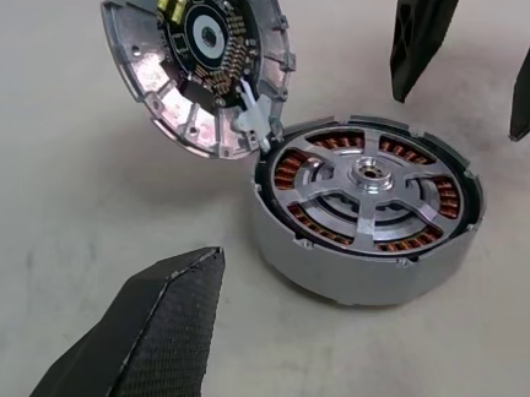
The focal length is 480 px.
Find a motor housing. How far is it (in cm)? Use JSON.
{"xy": [308, 272], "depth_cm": 16.6}
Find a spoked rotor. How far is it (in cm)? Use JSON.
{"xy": [366, 195], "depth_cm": 18.3}
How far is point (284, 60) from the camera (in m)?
0.188
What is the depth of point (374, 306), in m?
0.174
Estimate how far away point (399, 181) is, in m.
0.192
